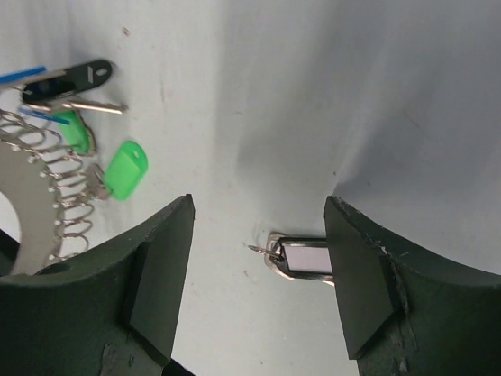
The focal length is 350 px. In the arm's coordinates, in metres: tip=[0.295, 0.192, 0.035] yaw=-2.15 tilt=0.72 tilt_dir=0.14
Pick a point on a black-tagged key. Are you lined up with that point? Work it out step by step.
Black-tagged key: at (88, 76)
Where the gripper would land if lowered vertically: (280, 184)
Offset right in the picture ~ -0.108 m
Offset up in the picture ~ 0.046 m
Picture right, in the arm's axes = (cos(yaw), sin(yaw)) = (cos(-2.15), sin(-2.15)) = (-0.547, -0.837)
Picture up, in the arm's axes = (-sin(yaw), cos(yaw)) = (0.837, -0.547)
Move = offset right * picture right + offset up * picture up = -0.108 * (-0.547, -0.837) + 0.046 * (0.837, -0.547) = (0.098, 0.065) m
Goal = tip + move = (0.295, 0.192) + (0.098, 0.065) = (0.393, 0.257) m
Distance to move = sqrt(0.098**2 + 0.065**2) = 0.118 m
Lined up (within 0.02 m)? 0.118 >= 0.02, so no
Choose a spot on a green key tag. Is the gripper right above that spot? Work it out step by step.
Green key tag: at (126, 169)
Where the gripper would land if lowered vertically: (280, 184)
Offset right in the picture ~ -0.104 m
Offset up in the picture ~ -0.011 m, ignoring height (the point only appears above the landing spot because of the viewpoint)
Picture right, in the arm's axes = (cos(yaw), sin(yaw)) = (cos(-2.15), sin(-2.15)) = (-0.547, -0.837)
Picture up, in the arm's axes = (-sin(yaw), cos(yaw)) = (0.837, -0.547)
Move = offset right * picture right + offset up * picture up = -0.104 * (-0.547, -0.837) + (-0.011) * (0.837, -0.547) = (0.048, 0.093) m
Goal = tip + move = (0.295, 0.192) + (0.048, 0.093) = (0.343, 0.285) m
Distance to move = sqrt(0.048**2 + 0.093**2) = 0.105 m
Lined up (within 0.02 m)? 0.105 >= 0.02, so no
